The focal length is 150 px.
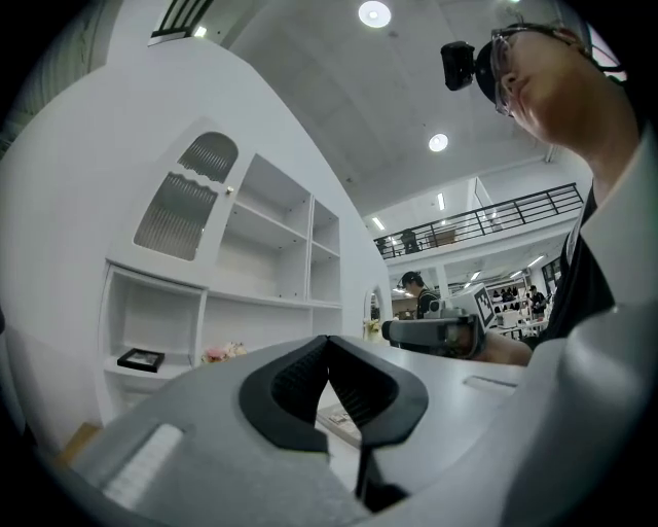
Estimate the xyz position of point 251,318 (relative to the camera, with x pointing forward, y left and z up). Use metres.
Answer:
(0.714, 0.385, -0.287)

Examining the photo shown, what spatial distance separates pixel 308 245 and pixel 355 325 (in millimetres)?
1055

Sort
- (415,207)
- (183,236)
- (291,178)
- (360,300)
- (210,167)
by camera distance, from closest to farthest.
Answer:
(183,236), (210,167), (291,178), (360,300), (415,207)

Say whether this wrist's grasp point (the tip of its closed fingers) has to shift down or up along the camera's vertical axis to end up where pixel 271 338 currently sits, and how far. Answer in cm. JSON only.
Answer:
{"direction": "down", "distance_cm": 36.4}

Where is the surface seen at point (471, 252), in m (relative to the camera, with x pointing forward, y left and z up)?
(3.179, -3.739, 0.242)

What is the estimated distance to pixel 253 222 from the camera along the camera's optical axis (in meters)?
0.63

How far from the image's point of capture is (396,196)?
16.330 ft

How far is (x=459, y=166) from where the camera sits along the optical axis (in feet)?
12.14

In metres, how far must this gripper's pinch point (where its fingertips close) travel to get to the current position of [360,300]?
1.64

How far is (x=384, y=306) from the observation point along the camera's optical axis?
2.06 metres

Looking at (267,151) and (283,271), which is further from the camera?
(267,151)

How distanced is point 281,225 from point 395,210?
20.062 ft

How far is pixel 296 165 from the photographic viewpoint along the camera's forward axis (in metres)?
1.28

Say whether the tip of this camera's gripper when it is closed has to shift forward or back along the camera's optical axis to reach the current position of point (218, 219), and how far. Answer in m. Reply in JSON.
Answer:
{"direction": "forward", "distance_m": 0.330}

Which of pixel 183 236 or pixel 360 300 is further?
pixel 360 300

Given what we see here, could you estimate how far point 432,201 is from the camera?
505.9cm

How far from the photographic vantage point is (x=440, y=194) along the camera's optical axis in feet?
15.51

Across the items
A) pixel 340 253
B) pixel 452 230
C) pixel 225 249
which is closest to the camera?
pixel 225 249

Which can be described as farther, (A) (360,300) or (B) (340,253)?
(A) (360,300)

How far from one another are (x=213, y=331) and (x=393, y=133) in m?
5.78

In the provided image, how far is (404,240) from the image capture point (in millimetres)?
4829

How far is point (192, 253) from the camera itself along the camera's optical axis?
0.36 m

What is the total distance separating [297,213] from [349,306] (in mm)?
979

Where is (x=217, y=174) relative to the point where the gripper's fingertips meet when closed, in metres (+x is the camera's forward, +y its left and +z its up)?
(0.342, 0.409, 0.373)

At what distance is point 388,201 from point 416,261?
8.078 feet

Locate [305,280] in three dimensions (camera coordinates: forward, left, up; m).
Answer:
(0.719, 0.102, -0.087)

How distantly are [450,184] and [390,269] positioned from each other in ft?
11.84
